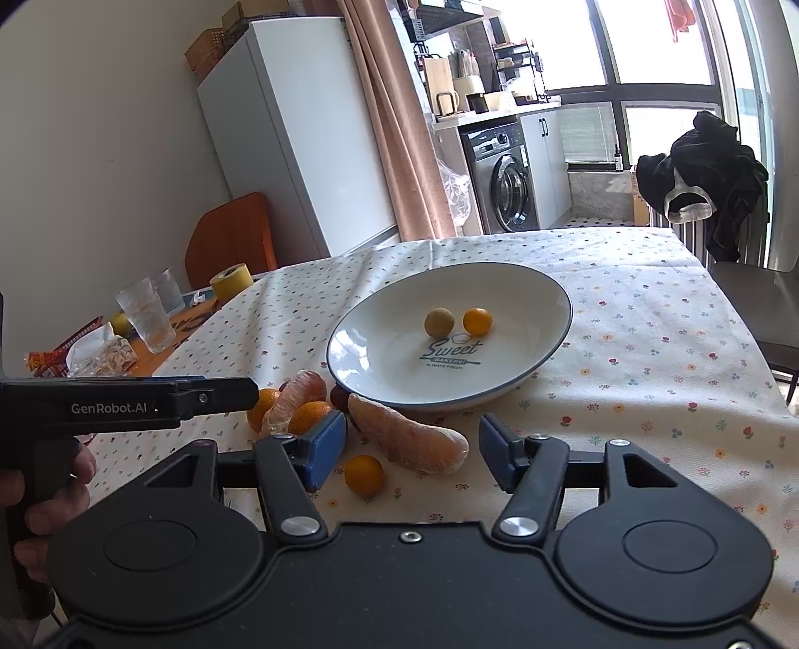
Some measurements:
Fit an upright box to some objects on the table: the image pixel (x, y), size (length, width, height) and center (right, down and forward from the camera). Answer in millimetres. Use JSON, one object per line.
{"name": "peeled citrus segment", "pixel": [405, 442], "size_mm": [82, 15, 41], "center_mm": [5, 74, 215]}

